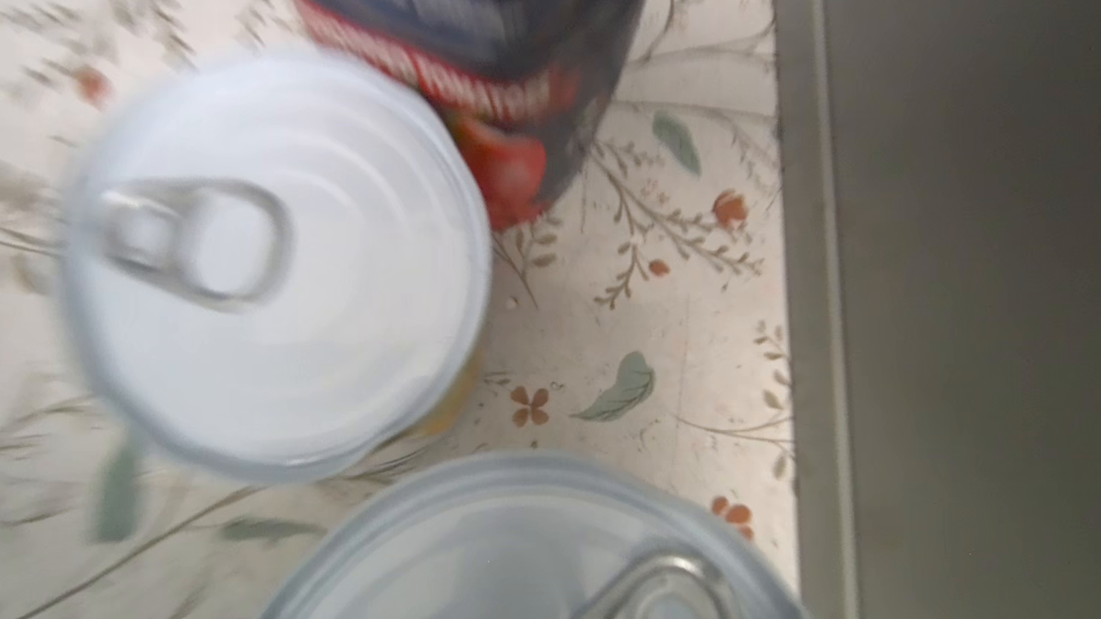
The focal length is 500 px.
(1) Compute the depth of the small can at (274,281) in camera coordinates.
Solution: 9.0cm.
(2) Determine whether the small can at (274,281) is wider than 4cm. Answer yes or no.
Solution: Yes.
